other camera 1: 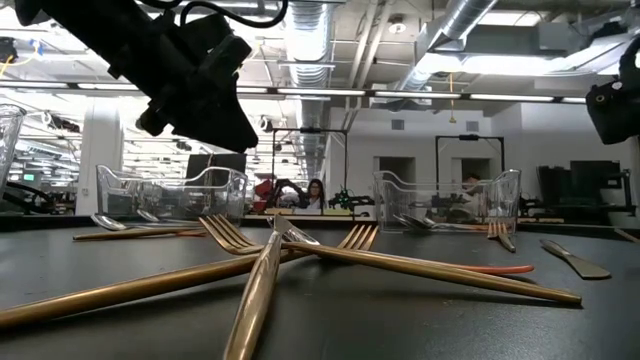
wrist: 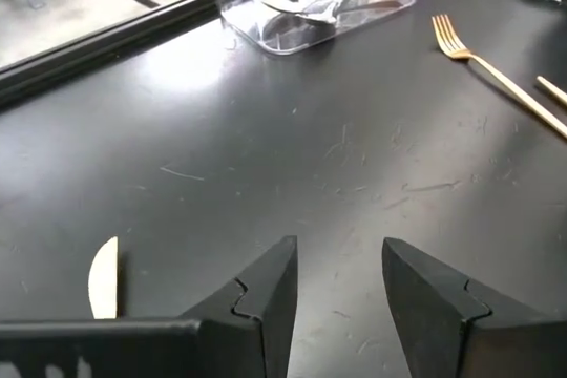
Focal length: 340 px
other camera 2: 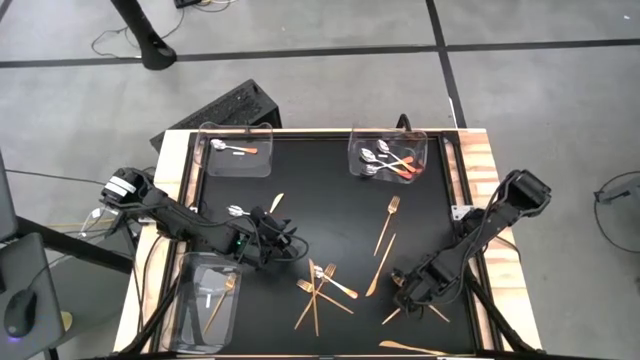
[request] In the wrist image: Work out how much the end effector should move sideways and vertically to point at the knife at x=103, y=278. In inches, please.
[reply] left 5.2, then down 2.4
